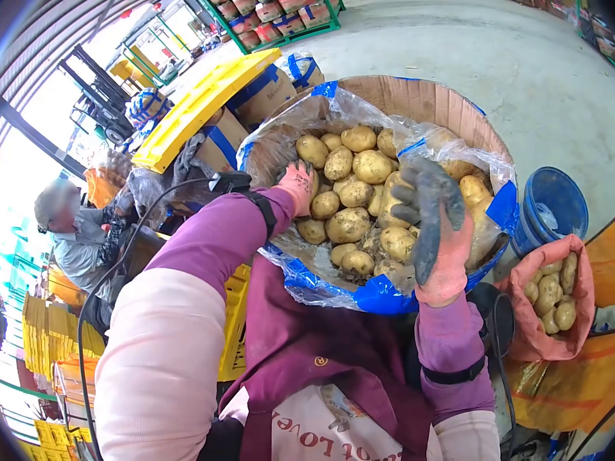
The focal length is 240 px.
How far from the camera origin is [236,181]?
0.354 m

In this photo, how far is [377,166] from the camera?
468 millimetres

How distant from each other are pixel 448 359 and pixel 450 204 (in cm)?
17.2

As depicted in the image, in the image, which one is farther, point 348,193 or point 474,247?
point 348,193

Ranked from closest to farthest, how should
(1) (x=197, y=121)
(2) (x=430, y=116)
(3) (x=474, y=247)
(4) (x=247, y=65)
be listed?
(3) (x=474, y=247), (2) (x=430, y=116), (1) (x=197, y=121), (4) (x=247, y=65)

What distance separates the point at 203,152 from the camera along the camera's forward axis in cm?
59.1

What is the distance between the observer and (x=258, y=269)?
19.24 inches

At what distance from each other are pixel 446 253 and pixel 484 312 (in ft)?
0.502

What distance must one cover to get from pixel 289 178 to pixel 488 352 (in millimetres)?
472

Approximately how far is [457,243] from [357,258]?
0.881 feet

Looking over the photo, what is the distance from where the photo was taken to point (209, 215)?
27.7 cm

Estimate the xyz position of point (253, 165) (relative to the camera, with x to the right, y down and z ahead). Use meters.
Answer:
(-0.106, -0.127, 0.443)

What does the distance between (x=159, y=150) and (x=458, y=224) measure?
736mm

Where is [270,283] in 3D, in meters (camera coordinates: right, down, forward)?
(-0.073, 0.105, 0.454)

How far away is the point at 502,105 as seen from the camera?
82.7 centimetres

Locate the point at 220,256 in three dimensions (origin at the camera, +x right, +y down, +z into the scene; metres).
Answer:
(-0.095, 0.029, 0.247)

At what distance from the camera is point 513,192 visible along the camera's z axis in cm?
18.0

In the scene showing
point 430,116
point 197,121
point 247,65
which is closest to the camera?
point 430,116

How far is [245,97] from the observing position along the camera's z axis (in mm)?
767

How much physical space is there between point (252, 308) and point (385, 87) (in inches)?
20.42

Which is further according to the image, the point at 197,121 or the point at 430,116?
the point at 197,121

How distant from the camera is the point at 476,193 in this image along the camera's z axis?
0.306 metres
